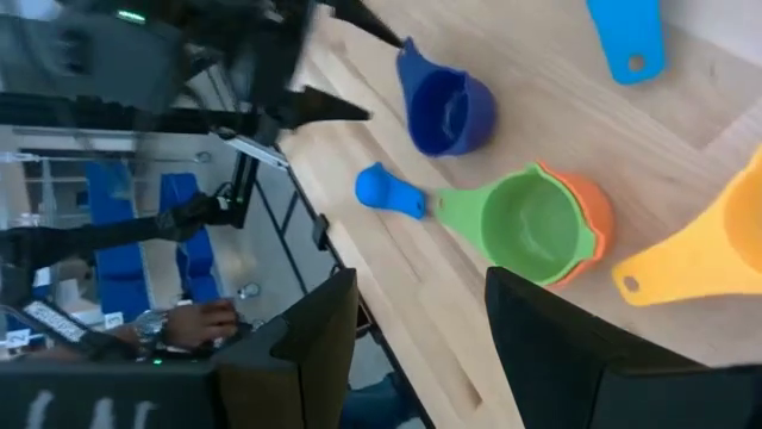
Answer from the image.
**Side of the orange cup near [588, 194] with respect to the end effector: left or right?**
right

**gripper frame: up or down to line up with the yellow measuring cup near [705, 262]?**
down

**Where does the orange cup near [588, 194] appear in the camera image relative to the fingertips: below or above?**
above

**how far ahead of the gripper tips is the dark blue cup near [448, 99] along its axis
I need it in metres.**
~0.284 m

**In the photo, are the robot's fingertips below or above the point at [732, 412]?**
above

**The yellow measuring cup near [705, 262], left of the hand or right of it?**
right

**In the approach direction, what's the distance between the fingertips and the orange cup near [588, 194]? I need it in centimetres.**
~14.5 cm

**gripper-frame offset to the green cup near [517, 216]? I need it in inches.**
right 3.8 in, then down 2.0 in, then forward 7.5 in

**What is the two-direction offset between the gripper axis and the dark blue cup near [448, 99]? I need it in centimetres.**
right 5.1 cm, then up 3.2 cm

